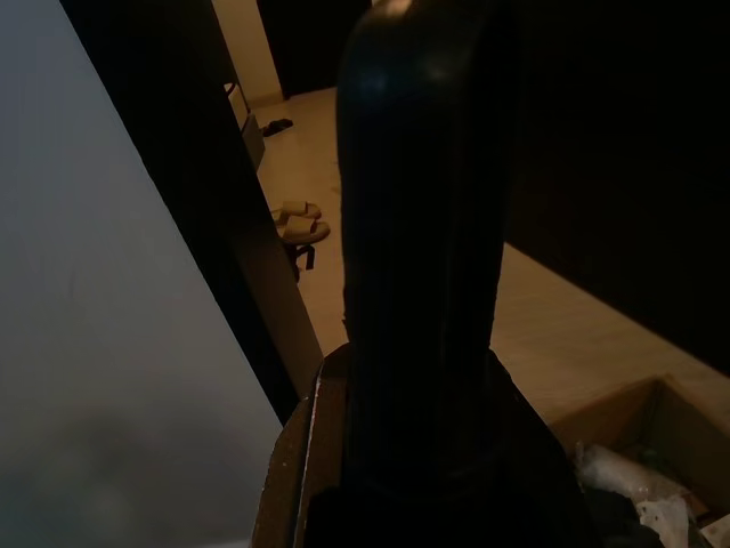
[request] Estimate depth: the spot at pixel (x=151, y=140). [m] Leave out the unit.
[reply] 0.357
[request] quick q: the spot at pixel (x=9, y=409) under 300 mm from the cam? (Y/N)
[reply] N.
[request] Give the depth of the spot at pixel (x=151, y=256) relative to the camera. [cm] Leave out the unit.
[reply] 42.4
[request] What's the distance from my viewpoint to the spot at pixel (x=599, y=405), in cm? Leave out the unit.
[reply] 80.0
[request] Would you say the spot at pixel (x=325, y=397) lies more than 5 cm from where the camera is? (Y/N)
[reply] Y.
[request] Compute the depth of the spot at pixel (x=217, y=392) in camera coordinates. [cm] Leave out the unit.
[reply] 54.1
